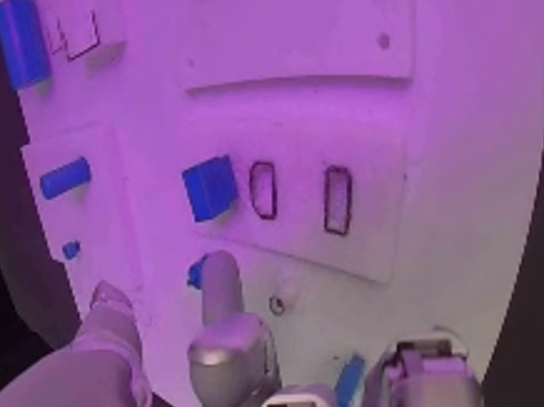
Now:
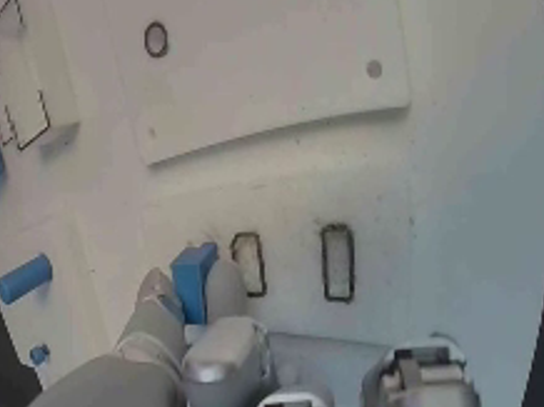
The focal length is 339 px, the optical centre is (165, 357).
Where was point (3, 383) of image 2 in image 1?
[32, 276]
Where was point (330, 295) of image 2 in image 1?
[329, 228]
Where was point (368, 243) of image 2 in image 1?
[364, 188]
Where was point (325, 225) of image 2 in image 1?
[330, 166]
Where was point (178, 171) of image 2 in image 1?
[211, 99]
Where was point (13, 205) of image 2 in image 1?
[57, 110]
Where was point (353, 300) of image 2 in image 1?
[347, 235]
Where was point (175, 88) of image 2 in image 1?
[214, 28]
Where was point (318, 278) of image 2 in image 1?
[320, 210]
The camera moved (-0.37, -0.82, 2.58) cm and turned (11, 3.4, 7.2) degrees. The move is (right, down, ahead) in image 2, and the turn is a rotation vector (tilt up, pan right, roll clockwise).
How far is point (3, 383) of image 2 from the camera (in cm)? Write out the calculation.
Same point in image 1: (32, 276)
Lens distortion: too large to triangulate
Estimated depth ≈ 44.4 cm
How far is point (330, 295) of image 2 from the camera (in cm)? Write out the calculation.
Same point in image 1: (329, 228)
Lens distortion: too large to triangulate
Estimated depth ≈ 11.8 cm
